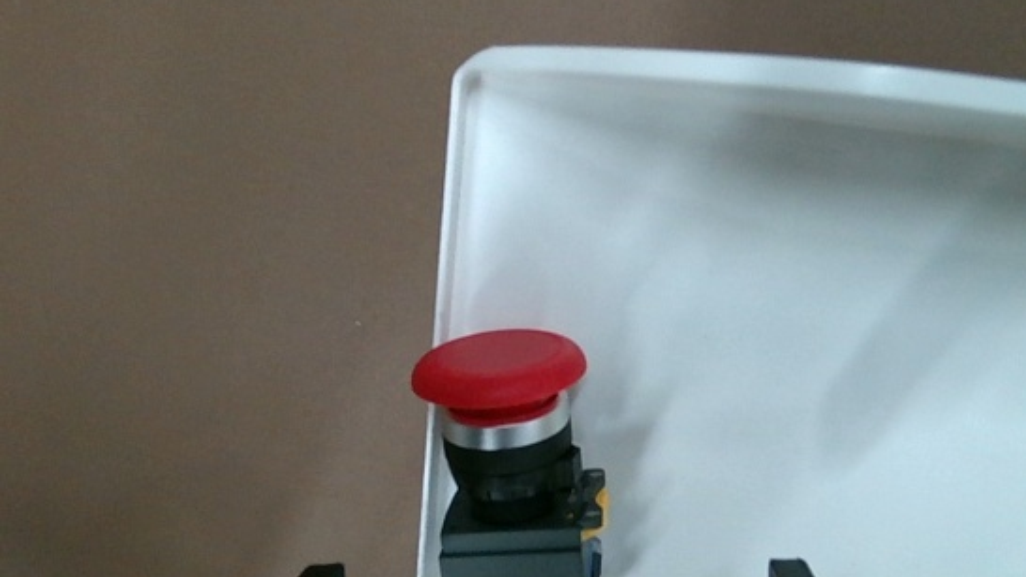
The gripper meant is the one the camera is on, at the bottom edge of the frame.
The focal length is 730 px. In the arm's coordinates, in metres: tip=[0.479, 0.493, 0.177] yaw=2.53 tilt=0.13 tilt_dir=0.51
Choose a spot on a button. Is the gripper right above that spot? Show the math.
Button: pixel (502, 491)
Spot straight below the gripper: (578, 467)
Error right in the picture ≈ -0.021 m
Error up in the picture ≈ -0.003 m
Picture right, in the arm's axes = (cos(yaw), sin(yaw)) = (cos(2.53), sin(2.53)) = (-0.819, 0.574)
Picture up, in the arm's axes = (-sin(yaw), cos(yaw)) = (-0.574, -0.819)
Move = error right × picture right + error up × picture up = -0.021 × (-0.819, 0.574) + (-0.003) × (-0.574, -0.819) = (0.019, -0.010) m
Goal = tip + move = (0.479, 0.493) + (0.019, -0.010) = (0.498, 0.483) m
Distance to move = √(0.019² + (-0.010)²) = 0.021 m
Lined up (within 0.02 m)? 0.021 ≥ 0.02, so no
